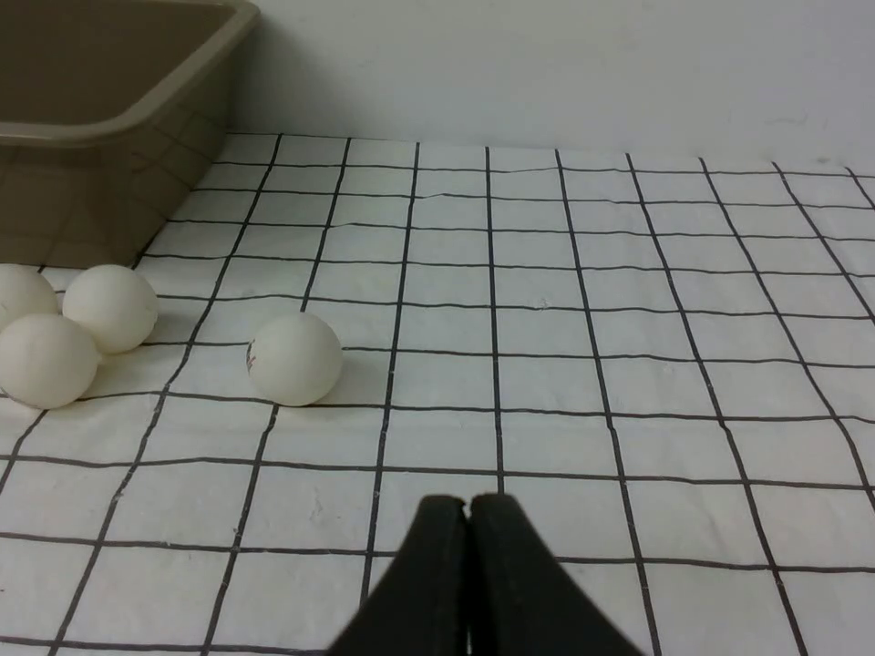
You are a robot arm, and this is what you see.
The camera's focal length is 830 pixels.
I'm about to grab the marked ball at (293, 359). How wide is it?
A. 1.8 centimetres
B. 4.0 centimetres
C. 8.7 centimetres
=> B.
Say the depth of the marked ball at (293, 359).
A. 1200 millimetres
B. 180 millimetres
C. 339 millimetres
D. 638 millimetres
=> C.
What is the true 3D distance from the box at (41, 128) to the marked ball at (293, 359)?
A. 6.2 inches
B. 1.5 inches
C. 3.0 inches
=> A.
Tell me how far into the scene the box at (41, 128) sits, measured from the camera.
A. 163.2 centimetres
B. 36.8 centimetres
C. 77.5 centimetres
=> B.
